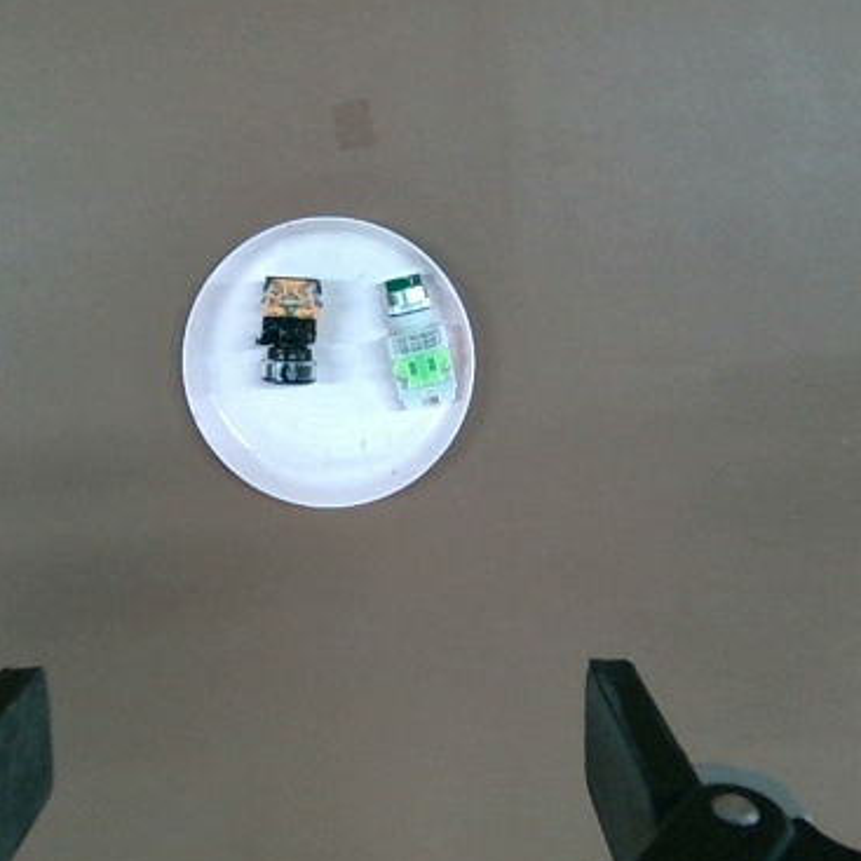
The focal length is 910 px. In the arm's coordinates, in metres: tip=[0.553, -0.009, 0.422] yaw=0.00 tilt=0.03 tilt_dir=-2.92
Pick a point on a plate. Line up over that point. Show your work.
Plate: at (334, 442)
Going straight down, the gripper lands at: (382, 375)
Gap right in the picture: about -0.032 m
Gap up in the picture: about -0.044 m
Picture right, in the arm's axes = (cos(yaw), sin(yaw)) = (cos(0.00), sin(0.00)) = (1.000, 0.000)
Picture up, in the arm's axes = (-sin(yaw), cos(yaw)) = (0.000, 1.000)
Move = gap right * picture right + gap up * picture up = -0.032 * (1.000, 0.000) + (-0.044) * (0.000, 1.000) = (-0.032, -0.044) m
Goal = tip + move = (0.553, -0.009) + (-0.032, -0.044) = (0.521, -0.053) m
Length of the move = sqrt((-0.032)^2 + (-0.044)^2) = 0.054 m
Lined up before moving (within 0.02 m)? 0.054 >= 0.02, so no
